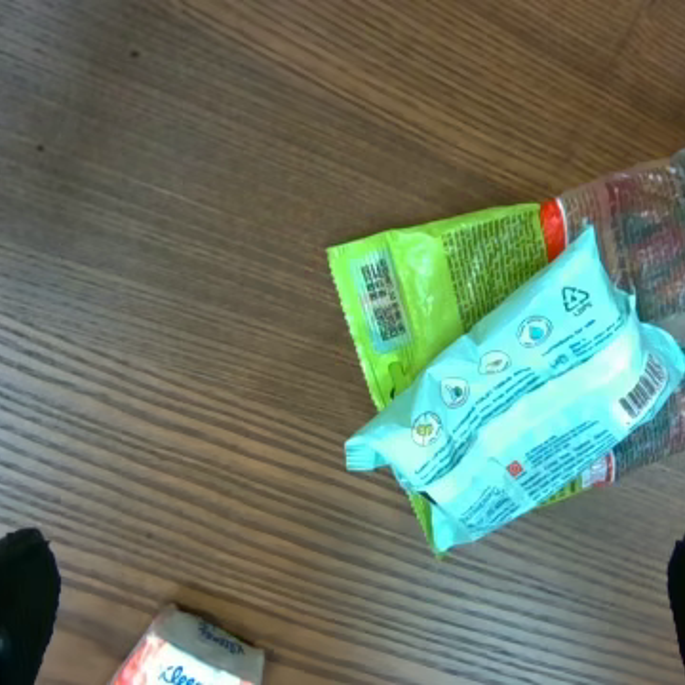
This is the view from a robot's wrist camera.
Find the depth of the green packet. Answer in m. About 0.235 m.
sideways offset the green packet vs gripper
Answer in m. 0.021 m right.
